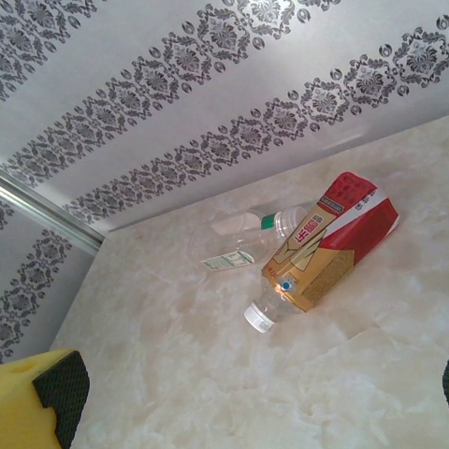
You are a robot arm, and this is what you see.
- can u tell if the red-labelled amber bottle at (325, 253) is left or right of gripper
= right
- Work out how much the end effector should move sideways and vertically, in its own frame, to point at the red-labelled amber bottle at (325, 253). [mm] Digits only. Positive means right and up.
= [57, -98]
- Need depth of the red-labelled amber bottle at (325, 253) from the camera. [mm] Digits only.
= 344
